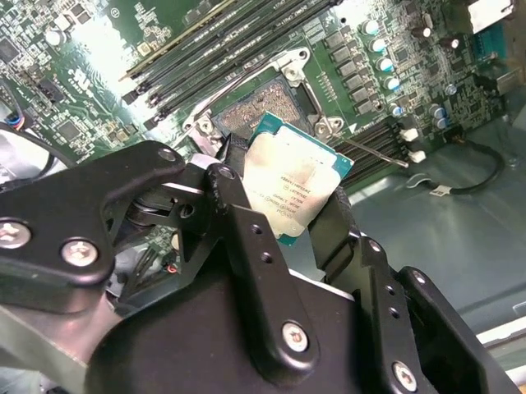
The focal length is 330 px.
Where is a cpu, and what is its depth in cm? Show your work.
Pixel: (289, 187)
Endpoints: (245, 158), (323, 205)
Size in the image = sqrt((323 - 245)^2 + (205 - 158)^2) = 91 px
Actual size ≈ 4.2 cm
Depth = focal length * actual size / size in the image = 330 * 4.2 / 91 = 15.2 cm
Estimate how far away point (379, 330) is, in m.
0.08
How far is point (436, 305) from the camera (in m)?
0.10
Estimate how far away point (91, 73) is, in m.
0.22
